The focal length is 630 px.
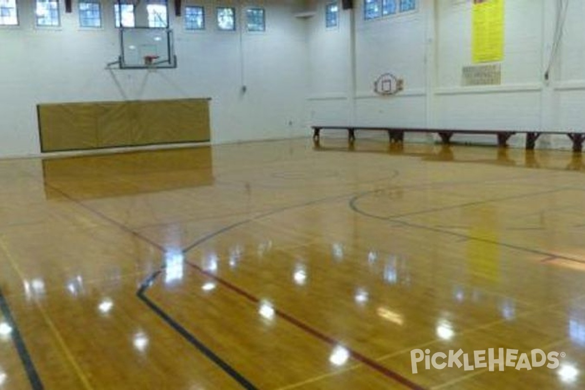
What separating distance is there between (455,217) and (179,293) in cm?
368

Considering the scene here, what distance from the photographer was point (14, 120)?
1866cm

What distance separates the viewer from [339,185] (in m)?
10.2

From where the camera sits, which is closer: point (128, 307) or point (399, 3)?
point (128, 307)

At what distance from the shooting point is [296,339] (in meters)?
3.64

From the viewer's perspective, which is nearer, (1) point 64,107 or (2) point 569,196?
(2) point 569,196

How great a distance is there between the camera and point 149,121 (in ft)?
67.8

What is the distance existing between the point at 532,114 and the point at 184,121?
37.0 ft

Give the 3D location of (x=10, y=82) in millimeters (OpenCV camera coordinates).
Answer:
(-8291, -3309, 18406)

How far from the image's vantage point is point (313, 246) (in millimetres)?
5980

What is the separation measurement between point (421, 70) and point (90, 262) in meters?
15.0

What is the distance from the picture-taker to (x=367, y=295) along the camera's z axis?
441 centimetres

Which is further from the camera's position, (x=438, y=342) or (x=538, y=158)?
(x=538, y=158)

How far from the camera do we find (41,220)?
800cm

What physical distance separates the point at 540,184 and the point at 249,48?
1489 centimetres

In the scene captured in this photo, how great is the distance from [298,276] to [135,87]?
55.2 ft

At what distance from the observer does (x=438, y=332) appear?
3656 mm

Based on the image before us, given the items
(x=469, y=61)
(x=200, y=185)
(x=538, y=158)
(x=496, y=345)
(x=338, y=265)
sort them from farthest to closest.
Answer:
(x=469, y=61)
(x=538, y=158)
(x=200, y=185)
(x=338, y=265)
(x=496, y=345)

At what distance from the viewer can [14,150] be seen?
18797 millimetres

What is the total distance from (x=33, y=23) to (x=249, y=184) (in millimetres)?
11516

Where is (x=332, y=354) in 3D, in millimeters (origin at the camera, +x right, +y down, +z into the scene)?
(216, 867, 3393)

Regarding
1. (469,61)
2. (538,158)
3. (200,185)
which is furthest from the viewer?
(469,61)

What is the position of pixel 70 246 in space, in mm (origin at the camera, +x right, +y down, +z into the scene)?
(-2269, 526, 6387)
